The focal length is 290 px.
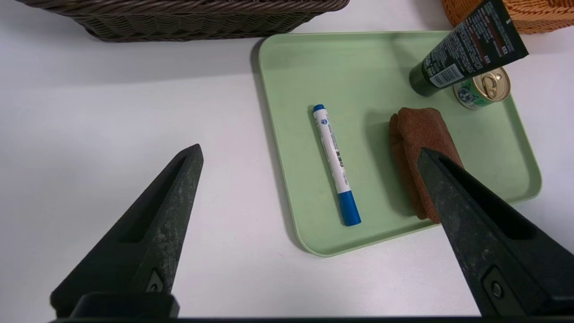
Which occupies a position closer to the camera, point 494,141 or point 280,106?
point 280,106

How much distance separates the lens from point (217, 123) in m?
0.321

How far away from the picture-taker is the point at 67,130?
11.01 inches

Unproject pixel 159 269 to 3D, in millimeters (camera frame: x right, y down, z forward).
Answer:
(-35, 29, 79)

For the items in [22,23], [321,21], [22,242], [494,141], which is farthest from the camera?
[494,141]

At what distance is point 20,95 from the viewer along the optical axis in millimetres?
276

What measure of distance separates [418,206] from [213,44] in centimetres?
30.5

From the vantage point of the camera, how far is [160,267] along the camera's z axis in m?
0.080

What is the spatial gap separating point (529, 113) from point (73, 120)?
0.627m

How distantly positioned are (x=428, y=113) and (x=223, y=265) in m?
0.282

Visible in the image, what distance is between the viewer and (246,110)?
334 mm

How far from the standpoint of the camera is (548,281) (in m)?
0.065

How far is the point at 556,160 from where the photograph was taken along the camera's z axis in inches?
17.63

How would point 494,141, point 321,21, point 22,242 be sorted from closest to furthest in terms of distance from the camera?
1. point 22,242
2. point 321,21
3. point 494,141

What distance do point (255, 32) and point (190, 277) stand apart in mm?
278

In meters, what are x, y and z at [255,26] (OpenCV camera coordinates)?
(-0.034, -0.154, 0.323)

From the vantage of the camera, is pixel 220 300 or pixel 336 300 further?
pixel 336 300

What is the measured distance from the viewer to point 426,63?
0.373 m

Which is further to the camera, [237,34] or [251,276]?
[237,34]

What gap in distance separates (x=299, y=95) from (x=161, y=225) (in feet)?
0.969

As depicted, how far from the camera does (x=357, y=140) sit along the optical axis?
359 mm

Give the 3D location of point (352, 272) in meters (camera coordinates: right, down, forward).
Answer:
(0.074, 0.122, 0.321)

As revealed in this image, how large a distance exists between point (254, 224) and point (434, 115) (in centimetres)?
24.4
